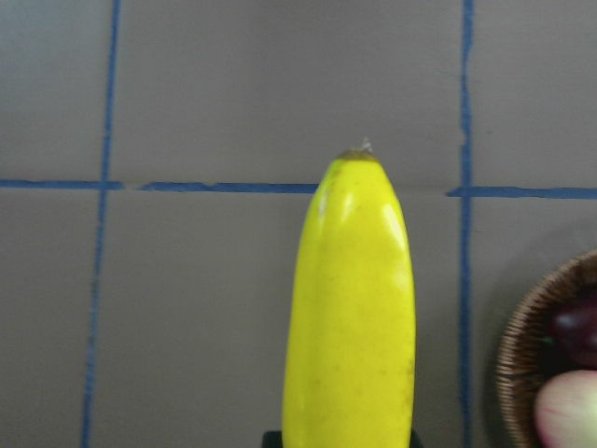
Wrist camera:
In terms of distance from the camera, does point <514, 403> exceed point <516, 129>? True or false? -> False
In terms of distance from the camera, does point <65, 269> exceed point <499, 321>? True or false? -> True
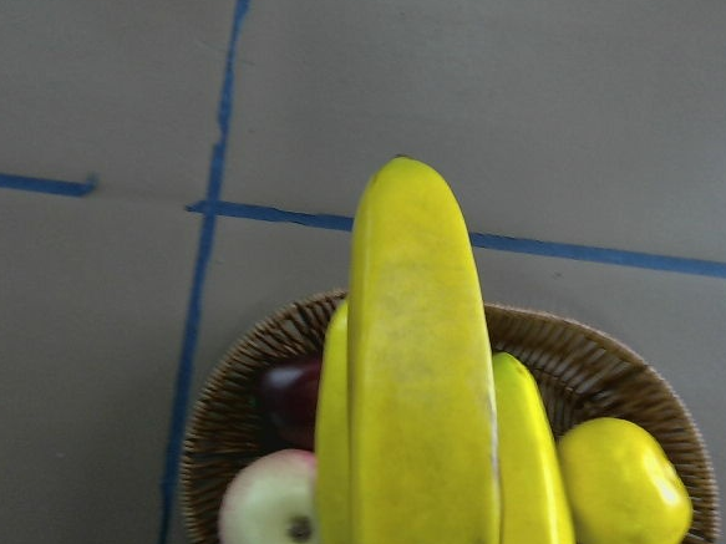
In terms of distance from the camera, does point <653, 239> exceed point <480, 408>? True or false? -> True
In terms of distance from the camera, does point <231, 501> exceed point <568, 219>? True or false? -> False
